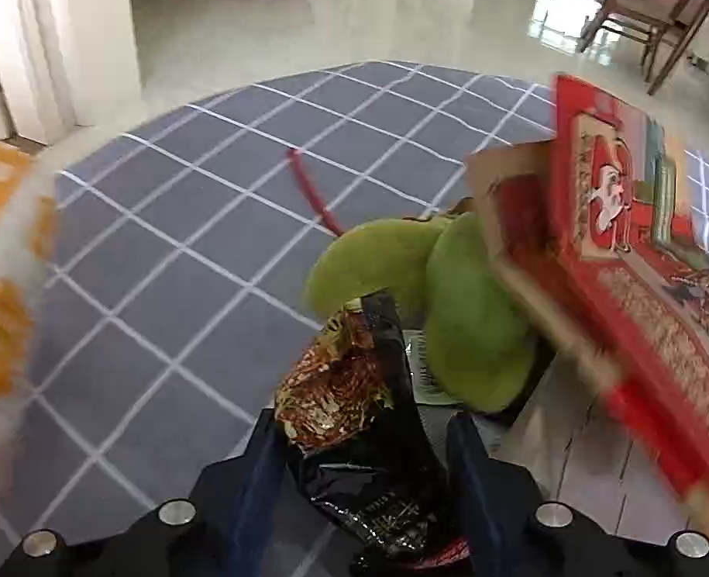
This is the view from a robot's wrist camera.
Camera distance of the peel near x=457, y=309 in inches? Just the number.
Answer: 4.8
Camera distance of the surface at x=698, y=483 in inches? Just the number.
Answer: 2.8
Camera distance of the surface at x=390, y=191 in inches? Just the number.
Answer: 7.3
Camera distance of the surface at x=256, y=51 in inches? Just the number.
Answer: 71.1
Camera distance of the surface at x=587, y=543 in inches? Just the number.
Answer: 2.4
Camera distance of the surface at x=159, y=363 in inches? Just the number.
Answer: 5.0
